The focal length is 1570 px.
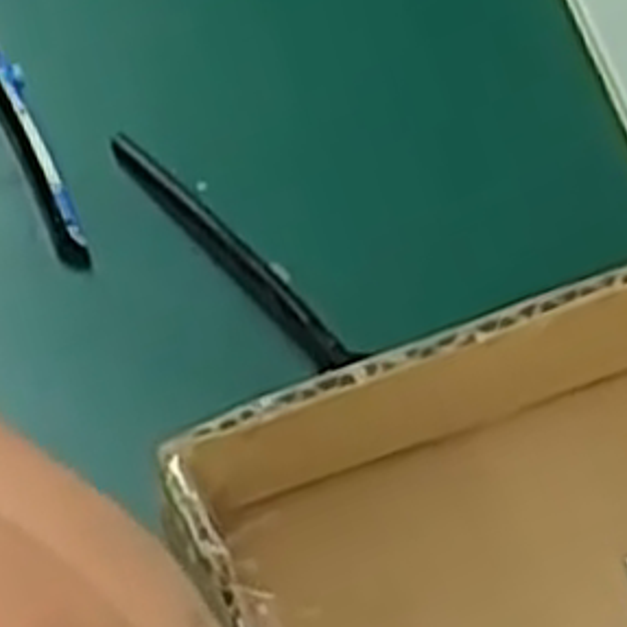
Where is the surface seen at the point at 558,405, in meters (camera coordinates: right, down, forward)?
(0.043, 0.016, 0.285)

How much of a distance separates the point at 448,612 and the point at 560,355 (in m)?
0.050

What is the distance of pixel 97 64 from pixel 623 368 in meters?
0.125

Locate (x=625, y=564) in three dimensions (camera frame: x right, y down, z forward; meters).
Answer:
(0.053, 0.043, 0.277)

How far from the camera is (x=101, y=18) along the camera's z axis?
327 mm

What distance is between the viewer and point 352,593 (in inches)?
10.71

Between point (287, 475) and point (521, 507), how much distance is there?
0.135 feet

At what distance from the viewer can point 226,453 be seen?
0.274 m

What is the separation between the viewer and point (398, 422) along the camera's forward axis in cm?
28.1

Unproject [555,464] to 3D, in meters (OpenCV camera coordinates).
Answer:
(0.043, 0.026, 0.282)

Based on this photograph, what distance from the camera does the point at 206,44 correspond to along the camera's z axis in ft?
1.086

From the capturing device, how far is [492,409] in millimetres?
284

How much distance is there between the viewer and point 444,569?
0.275 m

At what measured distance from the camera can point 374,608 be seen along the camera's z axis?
272 mm

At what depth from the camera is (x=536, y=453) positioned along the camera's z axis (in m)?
0.283
